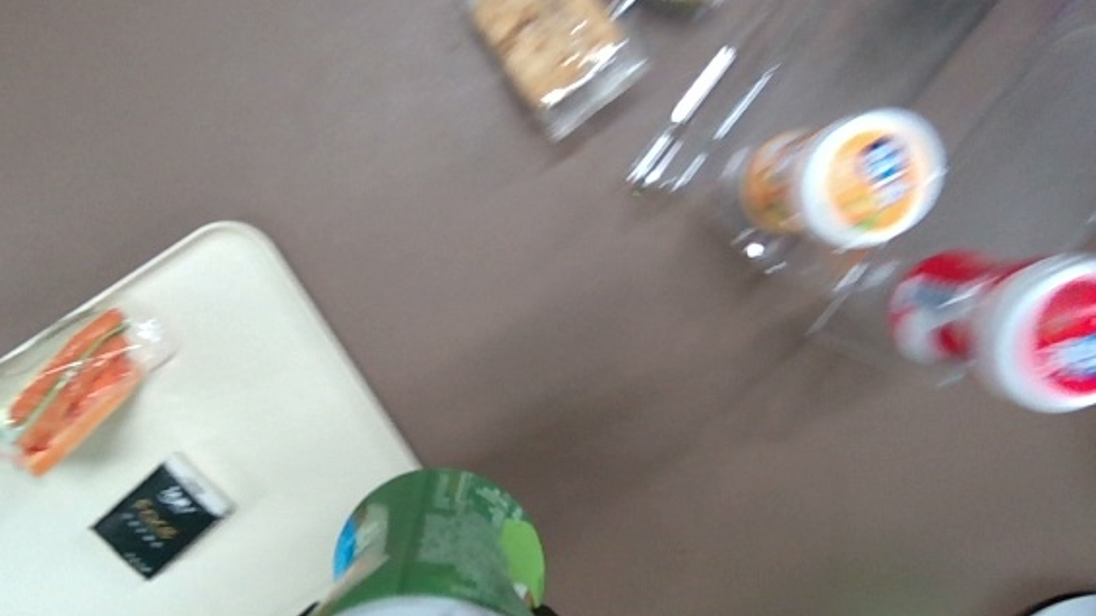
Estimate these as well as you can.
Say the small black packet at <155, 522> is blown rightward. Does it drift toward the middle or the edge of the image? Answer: The middle.
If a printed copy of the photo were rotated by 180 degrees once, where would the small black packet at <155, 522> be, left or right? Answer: Right.
